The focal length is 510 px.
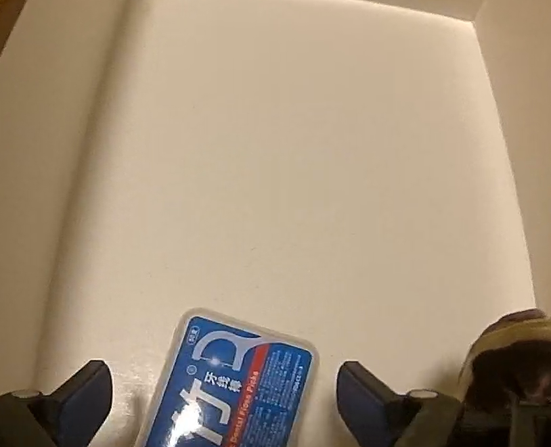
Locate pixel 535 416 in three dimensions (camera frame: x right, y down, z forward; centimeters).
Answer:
(5.3, 3.7, 8.6)

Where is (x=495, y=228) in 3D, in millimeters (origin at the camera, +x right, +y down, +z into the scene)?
(121, 1, 259)

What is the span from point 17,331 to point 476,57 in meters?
0.32

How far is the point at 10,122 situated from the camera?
153 millimetres

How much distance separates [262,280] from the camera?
0.23m

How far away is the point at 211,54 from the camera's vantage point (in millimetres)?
285

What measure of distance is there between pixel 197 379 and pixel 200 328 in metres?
0.02

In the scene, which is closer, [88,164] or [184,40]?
[88,164]

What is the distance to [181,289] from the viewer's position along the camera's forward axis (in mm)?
223

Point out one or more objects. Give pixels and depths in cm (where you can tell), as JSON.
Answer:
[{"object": "blue-labelled clear floss pick case", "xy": [231, 414]}, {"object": "cloth", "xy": [543, 366], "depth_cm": 12.5}]

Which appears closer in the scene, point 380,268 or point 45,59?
point 45,59

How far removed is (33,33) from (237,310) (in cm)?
14.4

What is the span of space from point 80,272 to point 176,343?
0.07 m

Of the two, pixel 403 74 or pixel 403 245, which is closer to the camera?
pixel 403 245

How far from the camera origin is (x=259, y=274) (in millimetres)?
231

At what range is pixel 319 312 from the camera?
0.23 metres

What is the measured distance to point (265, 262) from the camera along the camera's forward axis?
234mm

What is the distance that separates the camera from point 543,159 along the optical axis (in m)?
0.24
